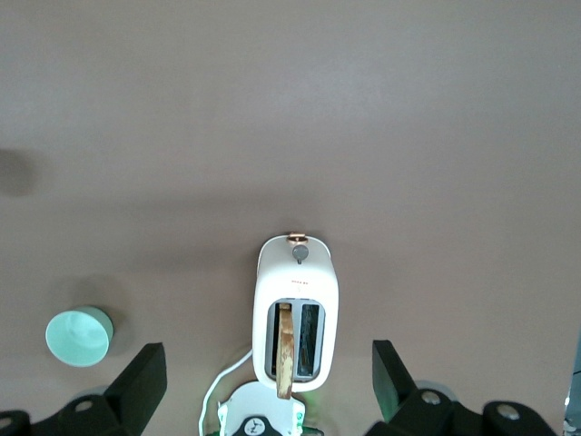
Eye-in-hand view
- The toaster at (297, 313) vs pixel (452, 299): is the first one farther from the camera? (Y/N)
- N
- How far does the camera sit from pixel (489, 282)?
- 0.697m
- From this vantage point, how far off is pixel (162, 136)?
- 0.624m
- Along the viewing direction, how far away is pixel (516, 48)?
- 0.587m
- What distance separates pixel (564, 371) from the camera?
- 0.749m
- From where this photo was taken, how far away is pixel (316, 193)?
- 0.650m
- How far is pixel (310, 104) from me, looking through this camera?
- 0.611m
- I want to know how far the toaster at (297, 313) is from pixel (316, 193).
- 0.225m
